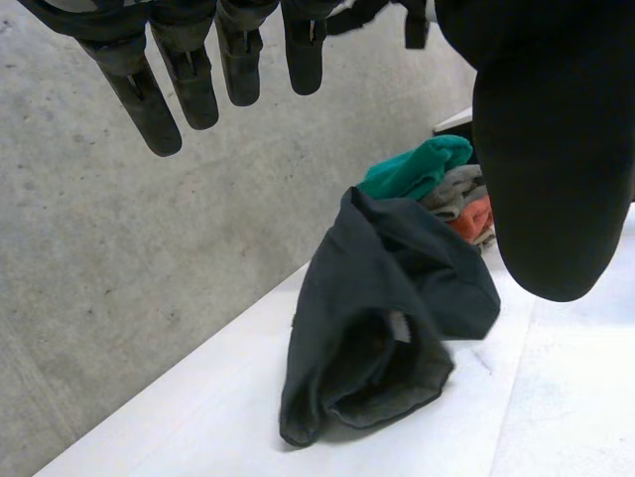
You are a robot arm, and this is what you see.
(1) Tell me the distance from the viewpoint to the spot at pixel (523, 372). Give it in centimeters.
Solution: 36.0 centimeters.
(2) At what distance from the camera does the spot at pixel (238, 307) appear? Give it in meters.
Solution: About 0.801 meters from the camera.
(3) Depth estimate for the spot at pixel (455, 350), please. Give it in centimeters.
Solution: Maybe 42.8 centimeters.
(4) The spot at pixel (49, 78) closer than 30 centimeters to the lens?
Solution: no
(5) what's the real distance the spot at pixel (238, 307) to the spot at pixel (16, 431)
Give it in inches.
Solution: Roughly 15.4 inches.
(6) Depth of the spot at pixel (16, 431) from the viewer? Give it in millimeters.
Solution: Its depth is about 504 millimeters.
